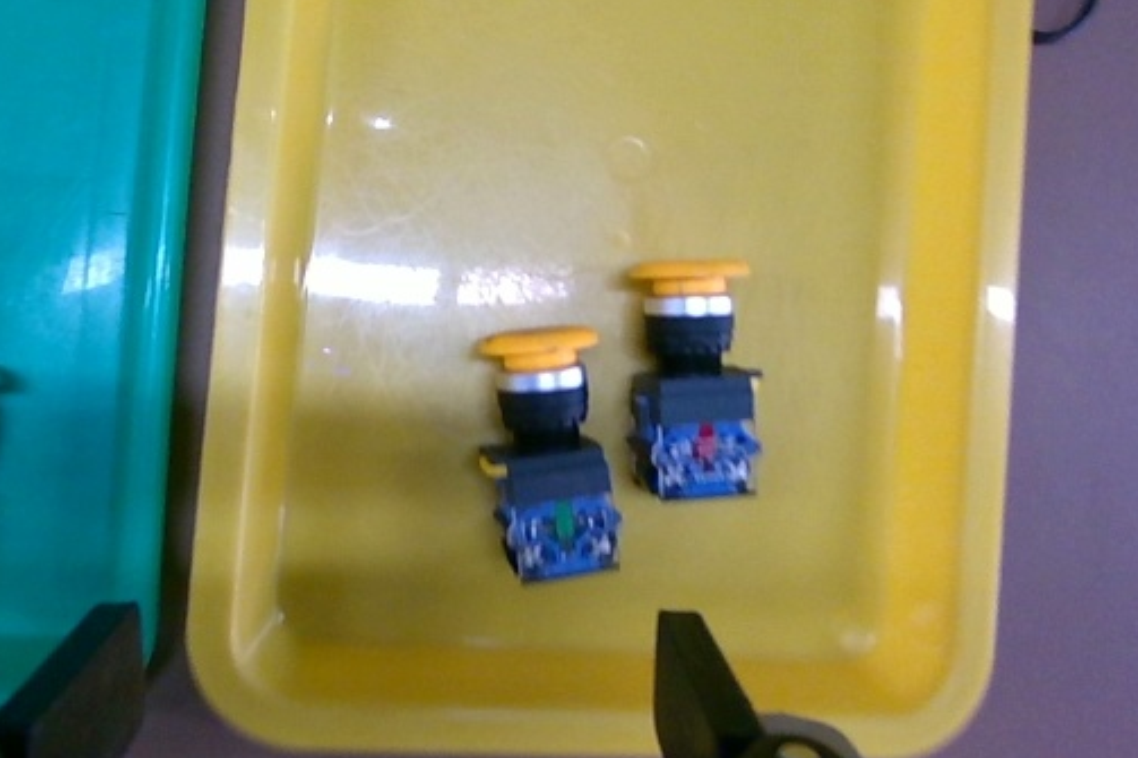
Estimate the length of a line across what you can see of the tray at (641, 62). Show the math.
Actual span ≈ 26.3 cm
Edge pixels: (225, 238), (1013, 284)
Apparent span = √((1013 − 225)² + (284 − 238)²) = 789 px
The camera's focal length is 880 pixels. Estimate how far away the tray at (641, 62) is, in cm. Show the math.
Depth = focal length × actual span / apparent span = 880 × 26.3 / 789 = 29.3 cm
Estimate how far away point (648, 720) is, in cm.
28.3
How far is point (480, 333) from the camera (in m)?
0.30
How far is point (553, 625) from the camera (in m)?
0.30
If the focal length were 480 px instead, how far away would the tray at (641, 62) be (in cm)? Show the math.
Depth = focal length × actual span / apparent span = 480 × 26.3 / 789 = 16.0 cm
